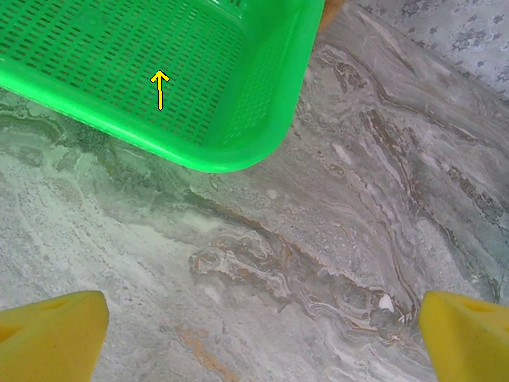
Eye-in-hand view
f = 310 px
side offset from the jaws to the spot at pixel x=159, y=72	Left: 102 mm
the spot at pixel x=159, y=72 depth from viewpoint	307 mm
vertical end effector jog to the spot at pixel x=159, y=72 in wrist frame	Up: 46 mm
